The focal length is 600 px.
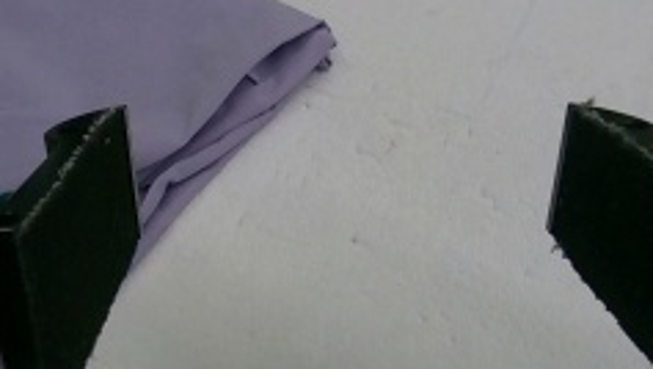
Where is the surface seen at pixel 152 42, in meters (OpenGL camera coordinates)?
(-0.070, 0.057, -0.236)

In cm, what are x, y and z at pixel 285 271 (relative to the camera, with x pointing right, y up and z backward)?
(-1.3, -2.7, -18.5)

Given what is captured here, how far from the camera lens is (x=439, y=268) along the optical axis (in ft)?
0.61

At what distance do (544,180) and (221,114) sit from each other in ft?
0.38

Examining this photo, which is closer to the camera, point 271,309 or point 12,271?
point 12,271

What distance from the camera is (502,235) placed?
19.4cm

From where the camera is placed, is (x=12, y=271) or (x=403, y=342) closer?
(x=12, y=271)

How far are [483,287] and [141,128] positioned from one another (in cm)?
12.7

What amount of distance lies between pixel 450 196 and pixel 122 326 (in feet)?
0.37

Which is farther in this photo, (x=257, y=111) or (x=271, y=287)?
(x=257, y=111)

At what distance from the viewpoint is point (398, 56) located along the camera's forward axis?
0.824 feet

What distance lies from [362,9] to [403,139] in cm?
8.2

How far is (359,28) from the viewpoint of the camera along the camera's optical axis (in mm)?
263

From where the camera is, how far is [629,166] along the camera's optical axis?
93mm

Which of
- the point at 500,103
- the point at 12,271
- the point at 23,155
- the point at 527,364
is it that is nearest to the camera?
the point at 12,271

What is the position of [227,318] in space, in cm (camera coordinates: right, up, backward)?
(-2.9, -3.9, -17.5)

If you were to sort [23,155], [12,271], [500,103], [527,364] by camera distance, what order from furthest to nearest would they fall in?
[500,103], [23,155], [527,364], [12,271]

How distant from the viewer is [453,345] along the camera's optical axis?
0.559 feet

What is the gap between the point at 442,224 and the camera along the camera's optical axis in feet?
0.65

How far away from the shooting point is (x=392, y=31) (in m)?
0.26

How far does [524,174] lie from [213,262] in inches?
4.34

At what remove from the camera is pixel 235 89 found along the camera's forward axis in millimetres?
217

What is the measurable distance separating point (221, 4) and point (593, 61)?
0.15 metres
